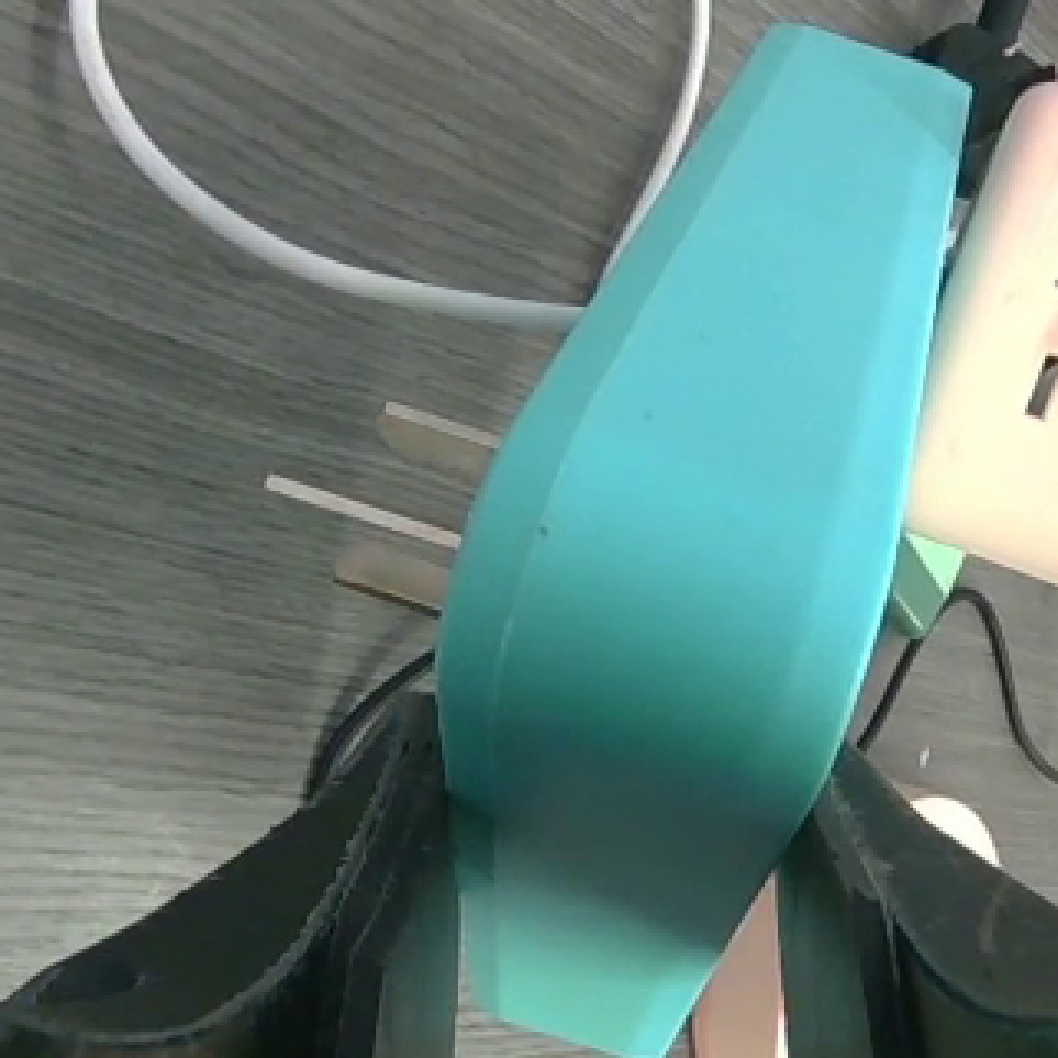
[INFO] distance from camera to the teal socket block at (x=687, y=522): 93mm
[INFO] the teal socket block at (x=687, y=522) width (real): 30mm
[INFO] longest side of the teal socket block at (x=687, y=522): 127mm
